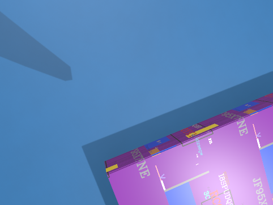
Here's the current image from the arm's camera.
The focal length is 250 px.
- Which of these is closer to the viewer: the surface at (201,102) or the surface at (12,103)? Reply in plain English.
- The surface at (12,103) is the nearer one.
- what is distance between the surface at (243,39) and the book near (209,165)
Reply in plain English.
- Around 136 mm.
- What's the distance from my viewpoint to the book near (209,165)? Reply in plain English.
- I'd estimate 238 mm.
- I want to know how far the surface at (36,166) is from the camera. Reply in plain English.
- About 239 mm.
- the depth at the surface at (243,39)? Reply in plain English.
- About 264 mm from the camera.
